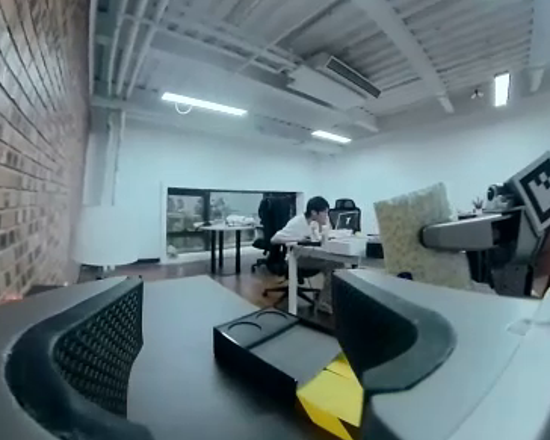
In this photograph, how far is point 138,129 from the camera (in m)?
3.09

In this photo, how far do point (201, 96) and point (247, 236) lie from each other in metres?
2.70

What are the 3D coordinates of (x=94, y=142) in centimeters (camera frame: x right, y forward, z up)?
(-281.3, 273.0, 107.1)

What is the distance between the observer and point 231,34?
1.81m

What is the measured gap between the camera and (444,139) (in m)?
3.63

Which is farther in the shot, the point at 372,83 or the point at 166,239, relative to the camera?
the point at 166,239

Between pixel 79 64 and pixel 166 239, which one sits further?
pixel 166 239

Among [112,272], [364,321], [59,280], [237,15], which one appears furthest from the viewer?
[112,272]

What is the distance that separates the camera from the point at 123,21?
3.751 ft

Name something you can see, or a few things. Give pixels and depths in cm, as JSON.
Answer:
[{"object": "black box", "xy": [266, 350], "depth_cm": 52.1}]

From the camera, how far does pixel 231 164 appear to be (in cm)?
423.4

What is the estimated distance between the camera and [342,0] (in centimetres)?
146.9

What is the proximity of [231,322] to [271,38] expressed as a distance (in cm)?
263.6

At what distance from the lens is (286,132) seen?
4.38 m

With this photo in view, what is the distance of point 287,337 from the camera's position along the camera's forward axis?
576 mm

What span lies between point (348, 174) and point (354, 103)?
2.03 m

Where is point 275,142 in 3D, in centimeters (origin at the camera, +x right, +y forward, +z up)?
(4.5, 464.3, 160.9)

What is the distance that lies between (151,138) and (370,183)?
4.32 metres
